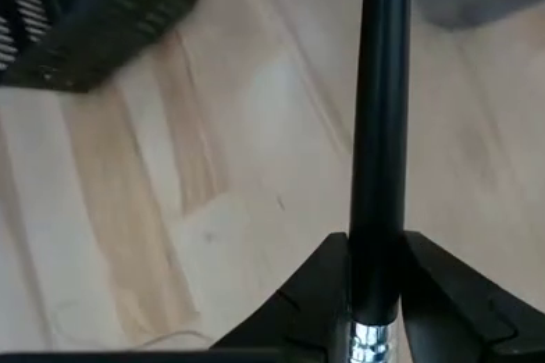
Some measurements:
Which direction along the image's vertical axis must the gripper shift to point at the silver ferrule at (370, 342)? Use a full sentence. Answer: In this camera frame, the fingers aim at the silver ferrule at (370, 342) once they move down.
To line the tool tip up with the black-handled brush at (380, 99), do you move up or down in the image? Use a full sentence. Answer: To point right at the black-handled brush at (380, 99), the image-frame shift for the gripper is up.
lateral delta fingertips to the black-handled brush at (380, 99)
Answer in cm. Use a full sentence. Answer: The side offset from the fingertips to the black-handled brush at (380, 99) works out to 0.2cm left.
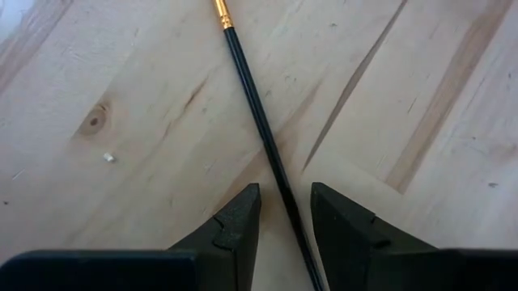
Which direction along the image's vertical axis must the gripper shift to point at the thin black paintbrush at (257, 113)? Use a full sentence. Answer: In this camera frame, the fingers aim at the thin black paintbrush at (257, 113) once they move up.
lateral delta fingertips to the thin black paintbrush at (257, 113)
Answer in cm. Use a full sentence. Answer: The side offset from the fingertips to the thin black paintbrush at (257, 113) works out to 1.2cm left.
